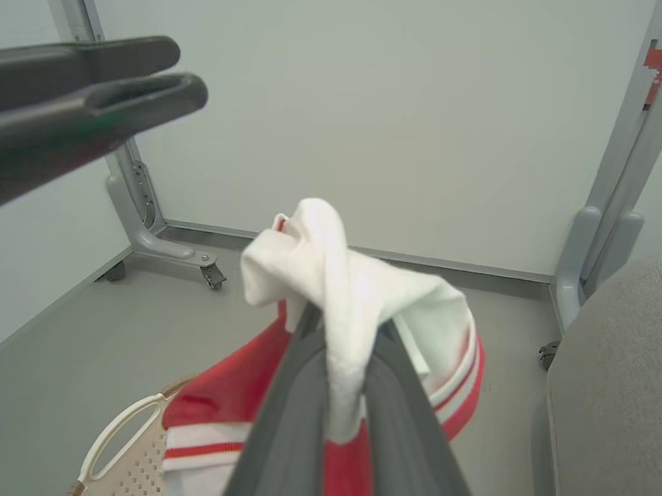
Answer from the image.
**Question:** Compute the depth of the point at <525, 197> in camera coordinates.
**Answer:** 0.674 m

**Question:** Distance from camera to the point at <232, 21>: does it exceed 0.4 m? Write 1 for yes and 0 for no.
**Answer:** 1

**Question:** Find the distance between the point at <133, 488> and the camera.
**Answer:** 0.434 m

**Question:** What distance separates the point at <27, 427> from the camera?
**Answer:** 0.595 m

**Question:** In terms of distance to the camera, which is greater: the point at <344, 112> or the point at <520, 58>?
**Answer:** The point at <344, 112>

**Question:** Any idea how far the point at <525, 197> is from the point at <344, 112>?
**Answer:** 0.365 m

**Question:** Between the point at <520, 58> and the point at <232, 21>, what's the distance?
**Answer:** 0.488 m

